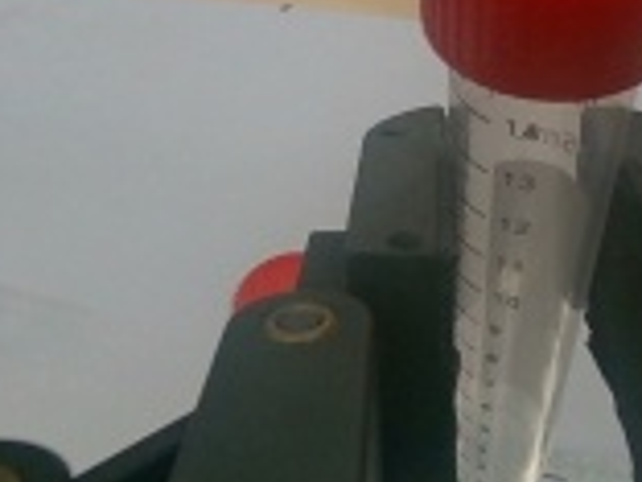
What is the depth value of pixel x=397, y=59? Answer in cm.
42.6 centimeters or so.
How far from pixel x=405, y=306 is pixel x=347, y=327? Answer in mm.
roughly 6 millimeters
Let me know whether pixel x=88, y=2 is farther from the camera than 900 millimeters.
No
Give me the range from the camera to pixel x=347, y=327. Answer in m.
Maybe 0.074 meters.
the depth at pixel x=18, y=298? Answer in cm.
Maybe 34.8 centimeters.
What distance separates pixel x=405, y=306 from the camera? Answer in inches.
That's 3.1 inches.
